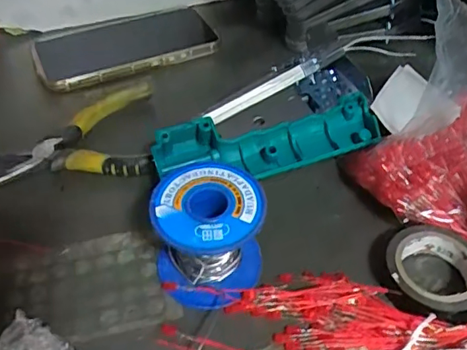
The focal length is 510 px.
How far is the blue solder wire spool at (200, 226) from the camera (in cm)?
30.1
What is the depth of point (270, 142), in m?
0.353
